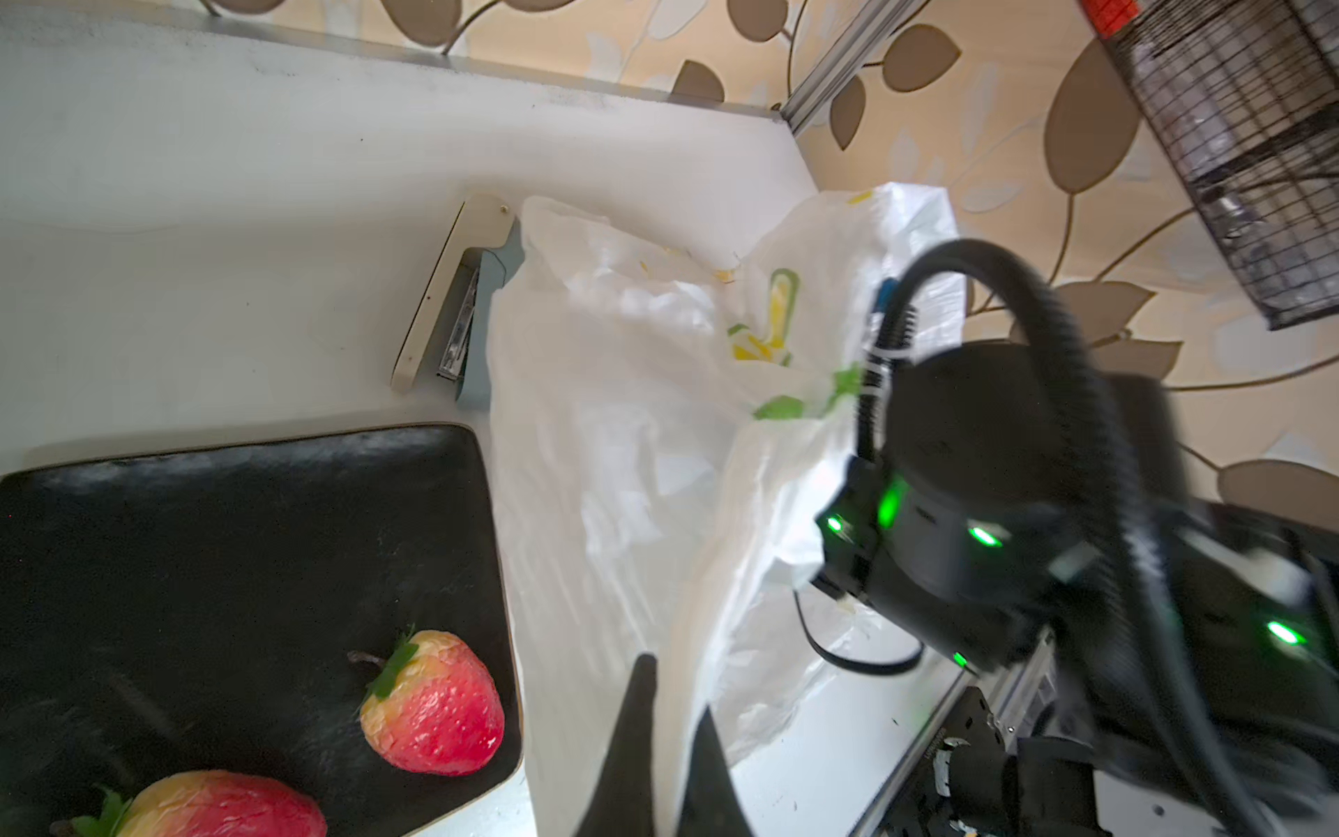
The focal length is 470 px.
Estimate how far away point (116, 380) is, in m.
0.246
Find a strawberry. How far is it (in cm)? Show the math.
Pixel: (429, 716)
Edge pixels: (383, 671), (496, 751)
Apparent size = √((496 - 383)² + (751 - 671)²) = 138 px
True size ≈ 7.0 cm
Depth = focal length · true size / apparent size = 470 · 7.0 / 138 = 23.8 cm
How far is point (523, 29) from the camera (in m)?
0.448
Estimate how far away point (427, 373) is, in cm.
32.4
